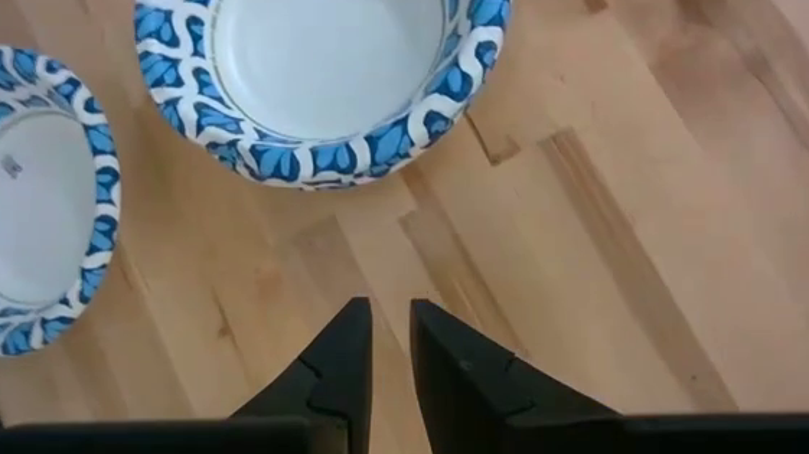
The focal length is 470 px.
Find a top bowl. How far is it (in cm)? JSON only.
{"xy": [316, 74], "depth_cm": 25.7}
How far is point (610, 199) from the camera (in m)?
0.233
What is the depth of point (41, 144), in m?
0.314
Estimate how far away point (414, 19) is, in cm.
24.6
